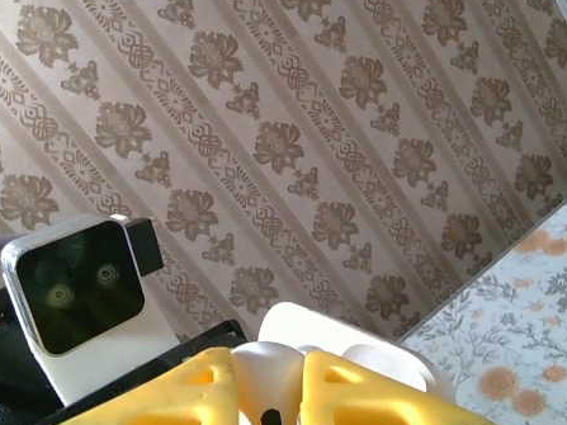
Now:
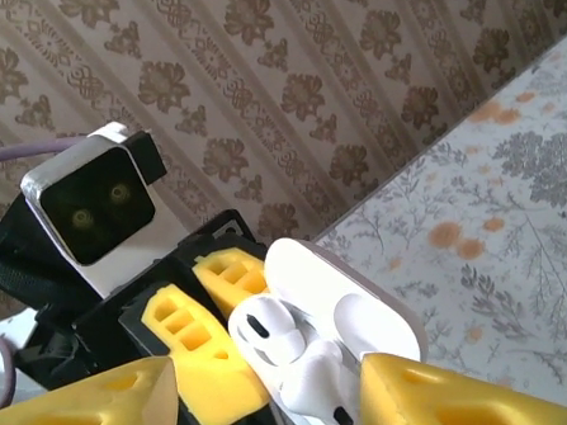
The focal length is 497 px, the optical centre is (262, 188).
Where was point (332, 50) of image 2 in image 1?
[365, 178]
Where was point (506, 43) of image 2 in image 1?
[549, 169]
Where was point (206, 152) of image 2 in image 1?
[233, 282]
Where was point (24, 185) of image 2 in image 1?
moved
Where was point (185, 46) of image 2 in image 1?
[215, 175]
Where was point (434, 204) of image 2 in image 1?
[483, 345]
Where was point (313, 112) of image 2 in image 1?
[347, 240]
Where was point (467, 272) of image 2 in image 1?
out of view
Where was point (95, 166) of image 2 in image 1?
moved
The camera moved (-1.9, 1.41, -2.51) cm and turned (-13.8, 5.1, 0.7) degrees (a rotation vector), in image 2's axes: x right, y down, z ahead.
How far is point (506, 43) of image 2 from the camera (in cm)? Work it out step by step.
Same point in image 1: (549, 169)
Lens distortion: small
Without the rotation = (549, 169) rotated by (13.8, -5.1, -0.7) degrees = (501, 46)
Disparity in x = 501 − 506 = -5 px, too small to triangulate
Depth ≈ 76.7 cm
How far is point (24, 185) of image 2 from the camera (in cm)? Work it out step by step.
Same point in image 1: it moved, so can't triangulate
Depth ≈ 19.8 cm
